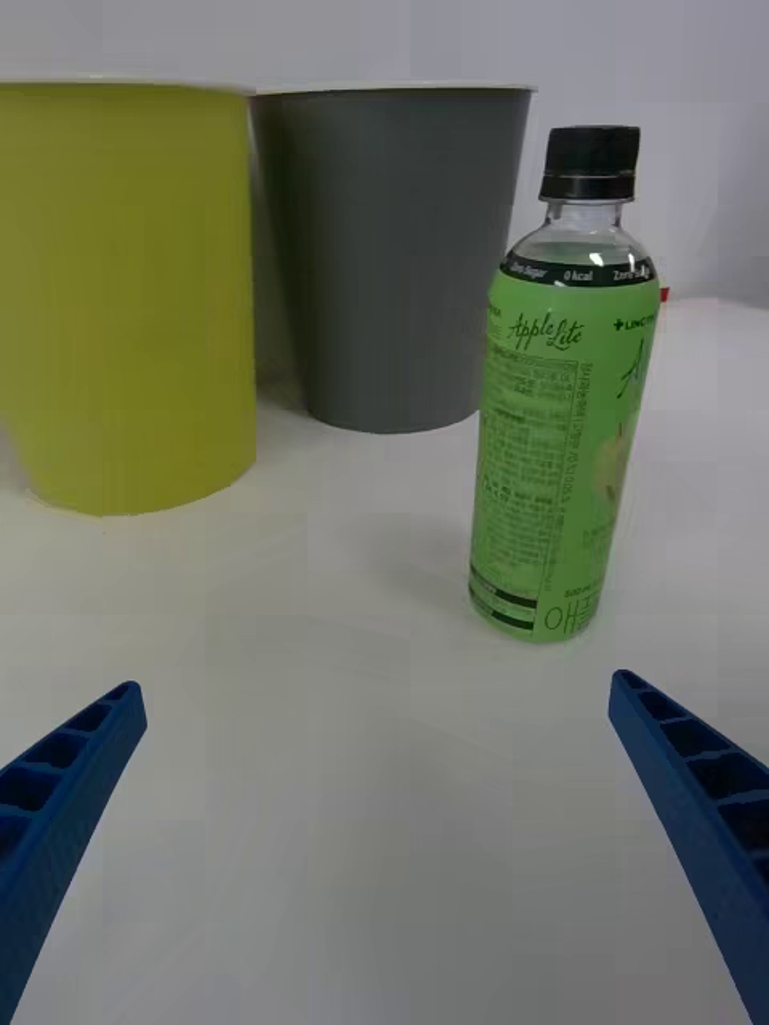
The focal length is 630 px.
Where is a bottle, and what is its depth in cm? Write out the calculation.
Pixel: (561, 426)
Edge pixels: (518, 637), (603, 127)
Span in the image = sqrt((603 - 518)^2 + (637 - 127)^2) = 517 px
Real span ≈ 20.1 cm
Depth = focal length * real span / span in the image = 630 * 20.1 / 517 = 24.5 cm
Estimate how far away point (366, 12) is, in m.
0.500
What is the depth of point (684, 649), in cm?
28.0
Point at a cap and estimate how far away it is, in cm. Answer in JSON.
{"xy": [591, 164], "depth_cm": 20.3}
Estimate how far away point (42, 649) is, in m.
0.289
